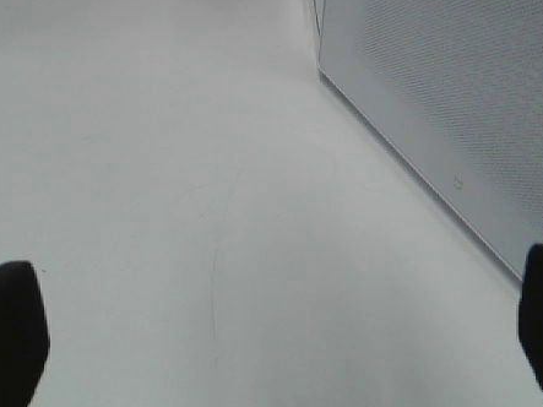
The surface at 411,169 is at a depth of 0.484m.
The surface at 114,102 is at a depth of 0.535m.
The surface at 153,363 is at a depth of 0.381m.
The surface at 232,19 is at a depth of 0.616m.
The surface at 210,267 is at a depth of 0.425m.
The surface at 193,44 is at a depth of 0.588m.
